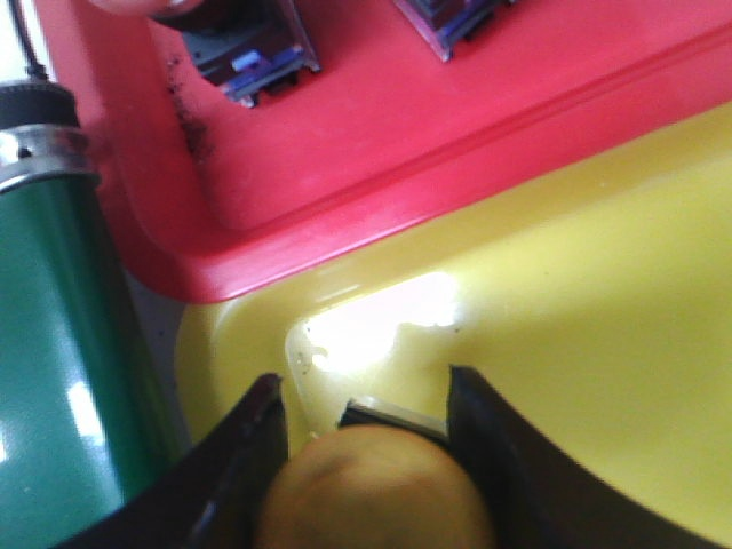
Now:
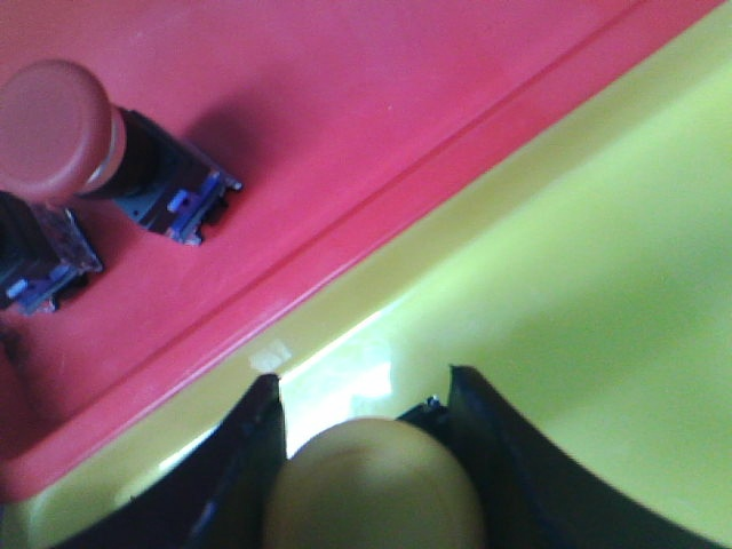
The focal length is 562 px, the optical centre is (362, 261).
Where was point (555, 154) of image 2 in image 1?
out of view
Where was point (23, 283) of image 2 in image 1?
[254, 56]
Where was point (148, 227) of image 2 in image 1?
[431, 13]
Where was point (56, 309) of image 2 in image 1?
[254, 106]
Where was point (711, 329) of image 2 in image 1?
out of view
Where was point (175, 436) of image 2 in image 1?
[380, 279]
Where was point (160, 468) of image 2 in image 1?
[347, 310]
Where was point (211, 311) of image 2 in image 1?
[442, 147]
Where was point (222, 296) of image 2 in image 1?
[460, 133]
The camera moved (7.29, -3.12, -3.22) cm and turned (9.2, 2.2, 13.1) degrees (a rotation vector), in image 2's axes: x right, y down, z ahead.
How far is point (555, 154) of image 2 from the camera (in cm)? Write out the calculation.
In image 1: out of view, so can't triangulate
Depth ≈ 19.0 cm
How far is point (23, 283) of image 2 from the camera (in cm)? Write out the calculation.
In image 1: (254, 56)
Lens distortion: small
Corrected for the turn = (254, 56) rotated by (-9.2, -2.2, -13.1) degrees = (204, 182)
Disparity in x = 204 - 23 = 181 px
Pixels from centre = 204 - 362 = -158 px
Depth = (focal length · move right - pixels from centre · move ahead) / disparity = (562 · 7.29 - (-158) · (-3.22)) / 181 = (4096.98 - 508.76) / 181 = 3588.22 / 181 = 19.8 cm
